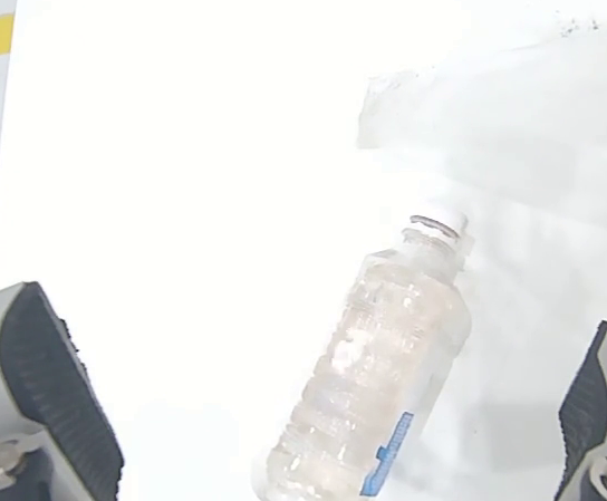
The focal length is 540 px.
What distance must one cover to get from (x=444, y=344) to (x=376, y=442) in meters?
0.07

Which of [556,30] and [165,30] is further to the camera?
[165,30]

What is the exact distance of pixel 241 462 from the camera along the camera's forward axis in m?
0.32

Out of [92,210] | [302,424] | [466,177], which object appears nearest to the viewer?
[302,424]

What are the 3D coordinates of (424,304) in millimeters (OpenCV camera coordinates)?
(60, 26, 261)

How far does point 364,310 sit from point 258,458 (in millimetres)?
125

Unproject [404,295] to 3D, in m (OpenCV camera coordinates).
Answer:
(0.050, 0.022, 0.262)

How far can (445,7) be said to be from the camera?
1.170 ft

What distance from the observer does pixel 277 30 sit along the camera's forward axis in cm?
38.1

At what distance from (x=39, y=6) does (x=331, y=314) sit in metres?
0.34

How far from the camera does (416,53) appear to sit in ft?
1.16

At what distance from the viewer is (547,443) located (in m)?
0.28

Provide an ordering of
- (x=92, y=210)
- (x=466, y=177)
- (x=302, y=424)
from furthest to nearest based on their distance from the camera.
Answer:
(x=92, y=210), (x=466, y=177), (x=302, y=424)

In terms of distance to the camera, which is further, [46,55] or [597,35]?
[46,55]

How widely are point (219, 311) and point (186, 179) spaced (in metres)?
0.09

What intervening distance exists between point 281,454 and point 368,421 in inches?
1.96

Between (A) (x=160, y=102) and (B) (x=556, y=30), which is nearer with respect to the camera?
(B) (x=556, y=30)

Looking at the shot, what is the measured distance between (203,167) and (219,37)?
0.315 ft

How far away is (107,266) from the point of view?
369 millimetres

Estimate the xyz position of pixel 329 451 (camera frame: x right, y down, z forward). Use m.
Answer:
(0.013, 0.098, 0.255)

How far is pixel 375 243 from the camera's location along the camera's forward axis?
33.2cm

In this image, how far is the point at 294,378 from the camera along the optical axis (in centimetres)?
32.4

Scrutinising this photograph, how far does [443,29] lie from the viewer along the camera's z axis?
0.35m
